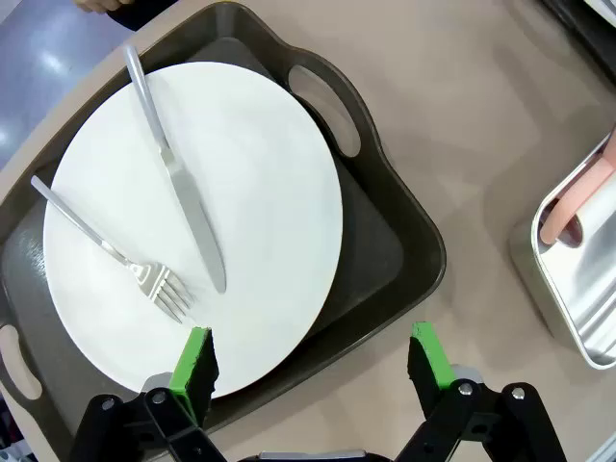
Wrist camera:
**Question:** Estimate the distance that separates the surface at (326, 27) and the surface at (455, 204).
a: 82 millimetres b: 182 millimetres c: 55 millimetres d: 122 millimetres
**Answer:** b

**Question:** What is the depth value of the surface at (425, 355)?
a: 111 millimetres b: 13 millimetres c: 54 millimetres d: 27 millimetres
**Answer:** a

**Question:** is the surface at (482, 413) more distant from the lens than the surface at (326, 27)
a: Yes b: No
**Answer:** b

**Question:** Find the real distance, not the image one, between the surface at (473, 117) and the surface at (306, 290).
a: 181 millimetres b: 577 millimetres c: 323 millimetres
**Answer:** a

